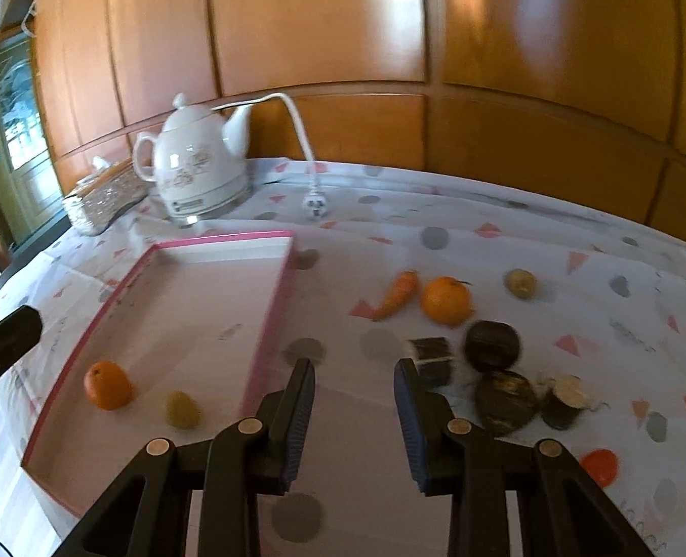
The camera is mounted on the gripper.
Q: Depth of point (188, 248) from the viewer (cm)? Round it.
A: 33 cm from the camera.
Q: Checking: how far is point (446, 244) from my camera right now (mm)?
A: It's 312 mm away.
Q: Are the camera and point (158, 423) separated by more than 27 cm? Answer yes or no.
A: no
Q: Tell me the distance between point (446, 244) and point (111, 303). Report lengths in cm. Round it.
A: Around 36 cm, point to point.
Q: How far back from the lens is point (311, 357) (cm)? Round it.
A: Maybe 23 cm.
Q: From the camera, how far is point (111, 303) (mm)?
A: It's roughly 258 mm from the lens.
